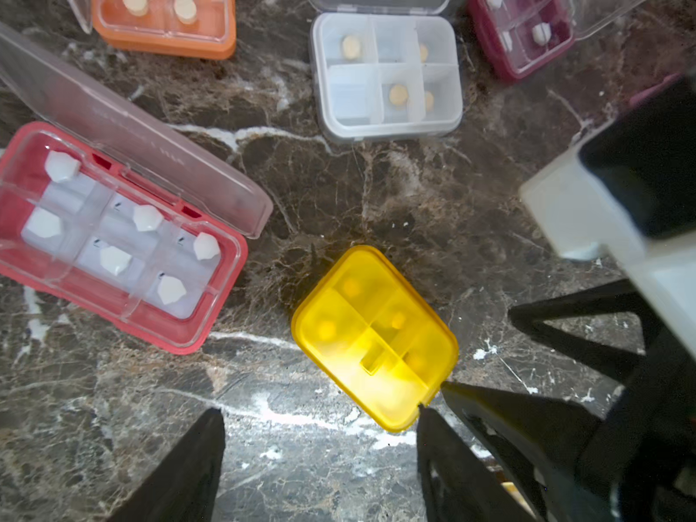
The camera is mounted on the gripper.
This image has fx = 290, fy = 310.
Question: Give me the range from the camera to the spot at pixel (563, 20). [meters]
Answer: about 0.223 m

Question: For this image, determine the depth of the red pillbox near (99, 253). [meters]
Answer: about 0.138 m

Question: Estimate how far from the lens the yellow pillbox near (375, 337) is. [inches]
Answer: about 6.9 in

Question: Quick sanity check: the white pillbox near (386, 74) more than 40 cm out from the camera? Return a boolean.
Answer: false

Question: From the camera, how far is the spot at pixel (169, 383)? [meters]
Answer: about 0.154 m

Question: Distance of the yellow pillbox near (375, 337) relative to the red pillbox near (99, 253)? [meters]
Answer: about 0.154 m

